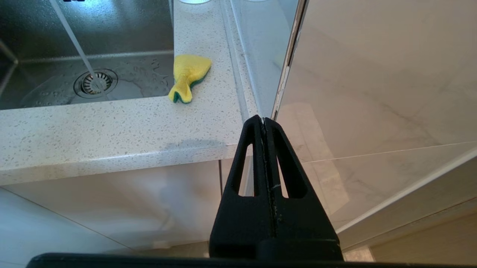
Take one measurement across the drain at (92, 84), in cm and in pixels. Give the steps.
Actual span ≈ 12.6 cm
Edges: (74, 90), (117, 77)
Span in pixels = √((117 - 74)² + (90 - 77)²) = 45 px
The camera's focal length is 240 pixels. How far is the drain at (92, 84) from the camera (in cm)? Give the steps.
Distance from the camera = focal length × actual span / span in pixels = 240 × 12.6 / 45 = 67.2 cm
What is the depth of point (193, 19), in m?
0.47
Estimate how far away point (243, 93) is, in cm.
32.8
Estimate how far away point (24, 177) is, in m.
0.29
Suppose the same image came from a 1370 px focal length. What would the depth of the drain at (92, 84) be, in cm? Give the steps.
Distance from the camera = focal length × actual span / span in pixels = 1370 × 12.6 / 45 = 383.6 cm
